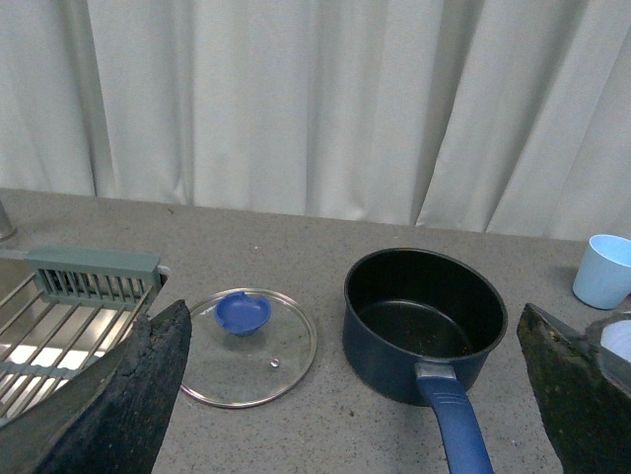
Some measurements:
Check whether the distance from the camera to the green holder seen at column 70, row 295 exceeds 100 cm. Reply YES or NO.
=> NO.
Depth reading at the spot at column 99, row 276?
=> Approximately 58.8 cm.
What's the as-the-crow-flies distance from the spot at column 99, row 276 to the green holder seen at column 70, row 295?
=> Approximately 6.3 cm.
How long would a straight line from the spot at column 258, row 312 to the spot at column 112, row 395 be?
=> Approximately 37.0 cm.
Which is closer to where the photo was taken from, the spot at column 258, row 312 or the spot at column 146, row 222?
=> The spot at column 258, row 312.
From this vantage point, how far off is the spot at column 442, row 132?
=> Approximately 61.7 cm.
